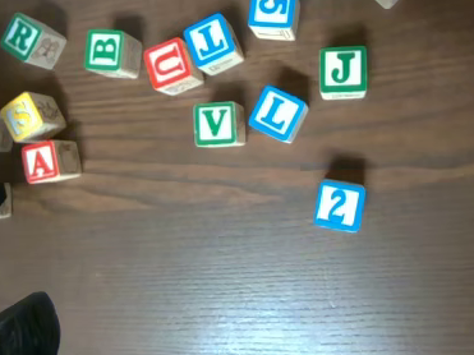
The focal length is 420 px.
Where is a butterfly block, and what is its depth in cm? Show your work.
Position in the image: (340, 198)
Endpoints: (316, 202), (364, 210)
Apparent size = √((364 − 316)² + (210 − 202)²) = 49 px
Real size ≈ 3.1 cm
Depth = focal length × real size / apparent size = 420 × 3.1 / 49 = 26.6 cm
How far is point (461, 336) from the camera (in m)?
0.286
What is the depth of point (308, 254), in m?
0.307
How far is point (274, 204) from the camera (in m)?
0.312
